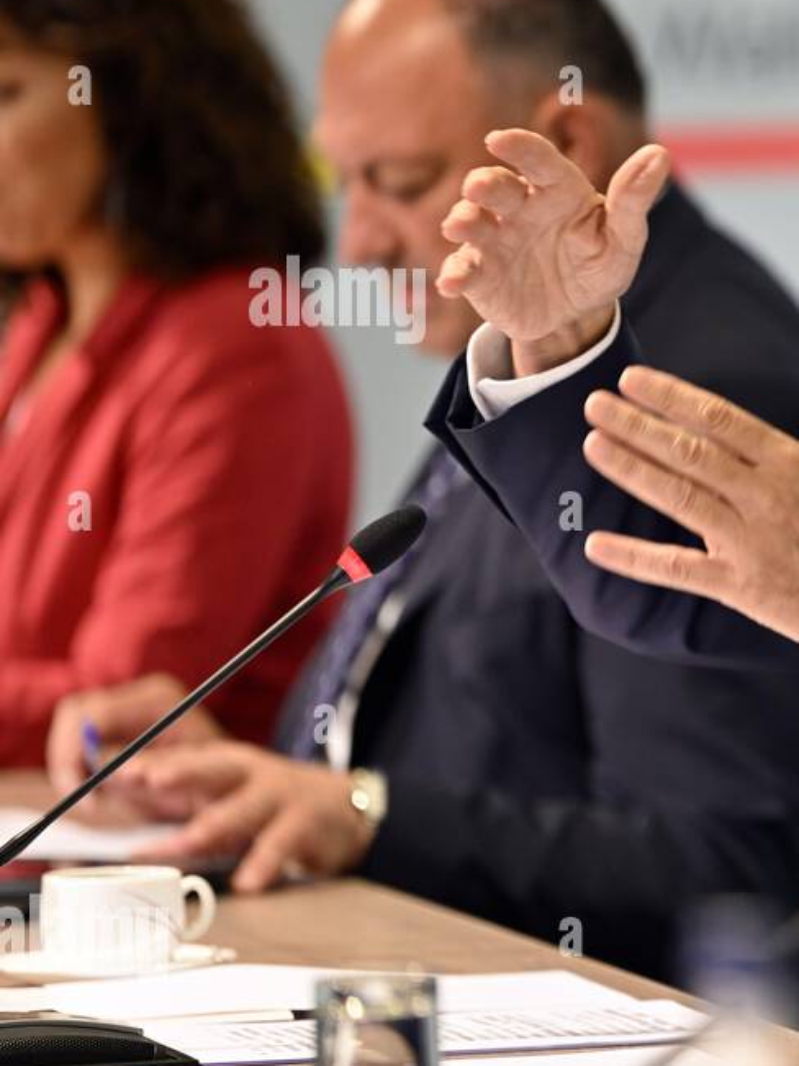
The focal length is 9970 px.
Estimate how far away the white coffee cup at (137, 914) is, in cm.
537.0
